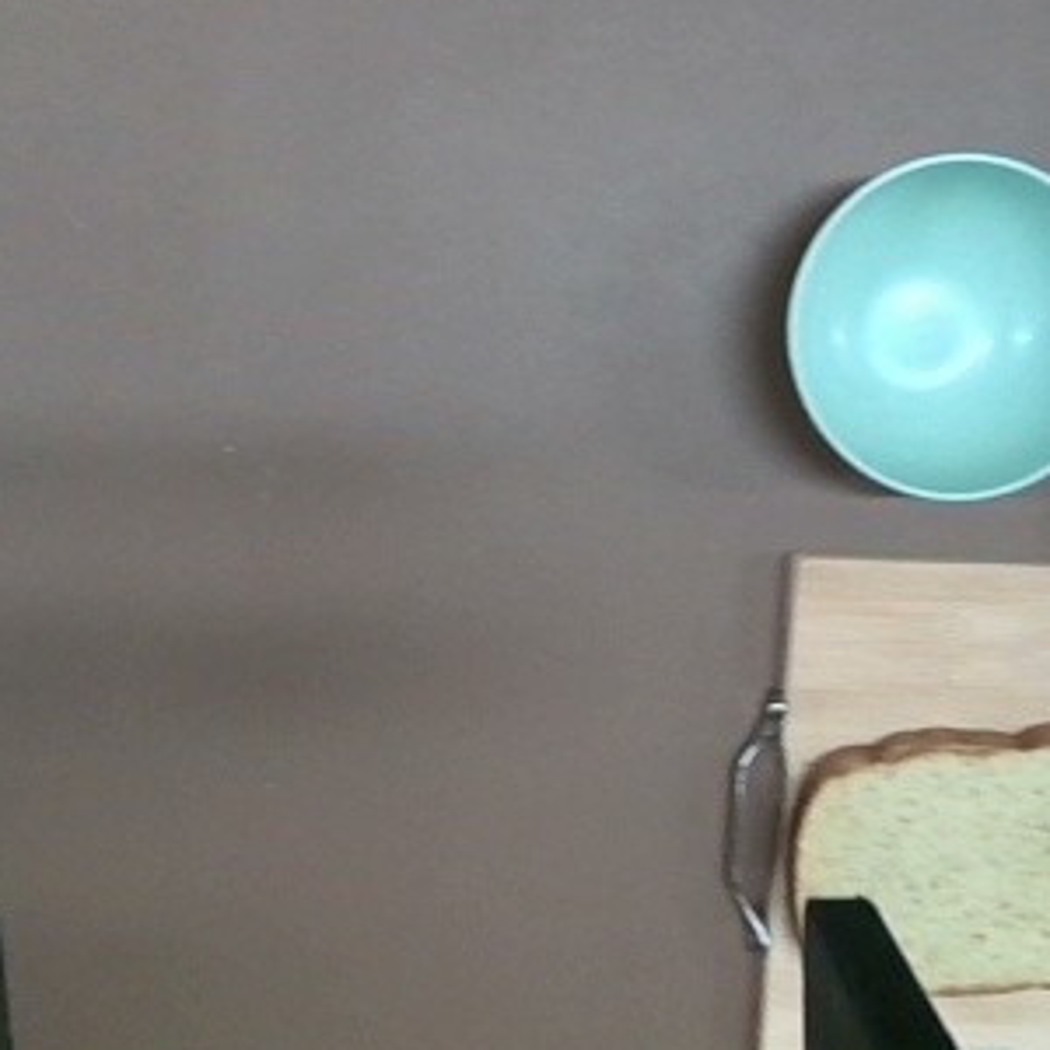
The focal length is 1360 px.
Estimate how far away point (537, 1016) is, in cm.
59.3
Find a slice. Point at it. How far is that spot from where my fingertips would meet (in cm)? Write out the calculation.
Where the fingertips would meet: pixel (408, 922), depth ≈ 16.4 cm
Slice: pixel (960, 855), depth ≈ 57.2 cm
Ahead = object depth − fingertip depth = 57.2 − 16.4 = 40.8 cm
Right of the fingertips ≈ 20.7 cm
Down from the fingertips ≈ 12.1 cm
Straight-line distance = √(ahead² + right² + down²) = √(40.8² + 20.7² + 12.1²) = 47.3 cm
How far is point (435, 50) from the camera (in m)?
0.559
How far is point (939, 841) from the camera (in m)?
0.569
